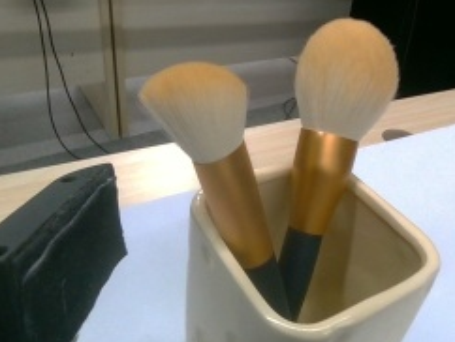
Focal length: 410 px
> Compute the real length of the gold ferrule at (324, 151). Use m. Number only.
0.044
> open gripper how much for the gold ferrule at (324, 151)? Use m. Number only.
0.023
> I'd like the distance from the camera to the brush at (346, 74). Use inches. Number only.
6.6
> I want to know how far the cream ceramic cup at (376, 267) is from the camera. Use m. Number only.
0.189
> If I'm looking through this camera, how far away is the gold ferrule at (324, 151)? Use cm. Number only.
17.7
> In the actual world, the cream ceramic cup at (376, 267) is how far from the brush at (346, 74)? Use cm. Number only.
9.0
